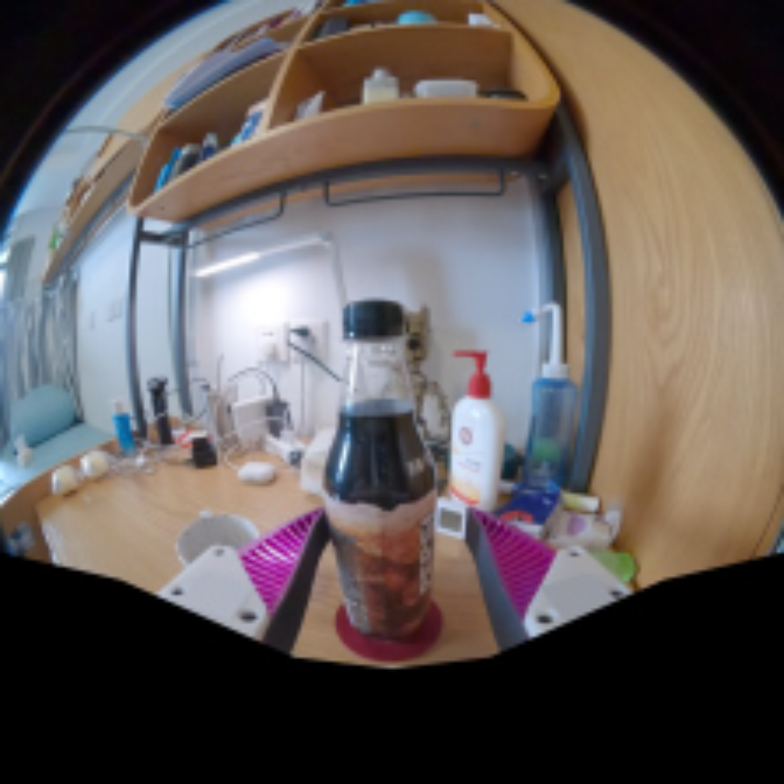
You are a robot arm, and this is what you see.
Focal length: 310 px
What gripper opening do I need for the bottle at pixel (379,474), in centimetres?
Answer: 5.1cm.
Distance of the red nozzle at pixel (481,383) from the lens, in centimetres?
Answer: 34.1cm.
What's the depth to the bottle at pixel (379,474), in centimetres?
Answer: 13.6cm.
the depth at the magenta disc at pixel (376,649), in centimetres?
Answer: 16.9cm.
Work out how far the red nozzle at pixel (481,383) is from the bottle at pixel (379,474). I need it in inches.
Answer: 9.3in.
